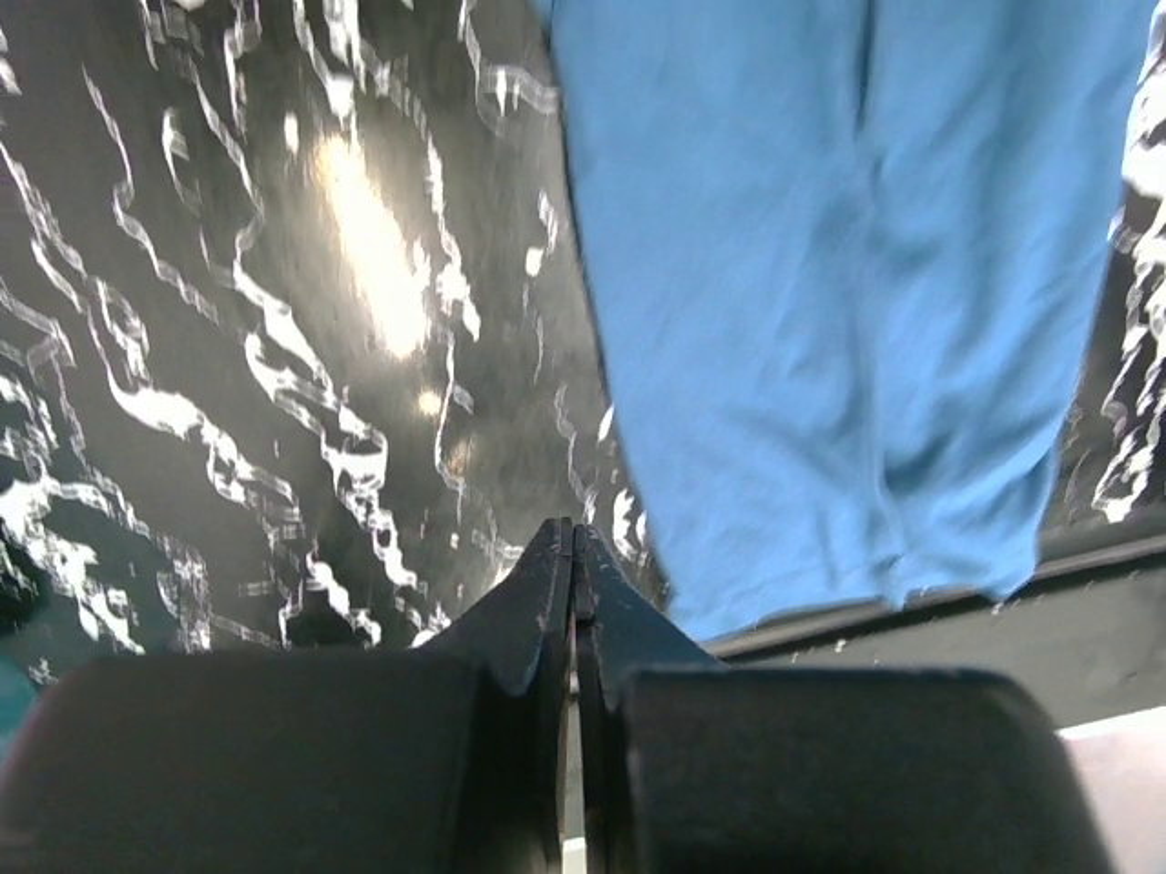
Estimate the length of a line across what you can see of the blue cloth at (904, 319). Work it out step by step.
Actual size ≈ 18.7 cm
Edges: (598, 319), (1092, 319)
Size in pixels = 1092 - 598 = 494 px
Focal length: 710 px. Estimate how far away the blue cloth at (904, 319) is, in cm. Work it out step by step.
Distance = focal length × actual size / size in pixels = 710 × 18.7 / 494 = 26.9 cm
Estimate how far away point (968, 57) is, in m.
0.237
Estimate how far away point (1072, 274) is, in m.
0.258
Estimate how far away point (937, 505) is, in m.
0.300
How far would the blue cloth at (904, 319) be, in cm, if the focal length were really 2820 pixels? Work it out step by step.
Distance = focal length × actual size / size in pixels = 2820 × 18.7 / 494 = 106.7 cm
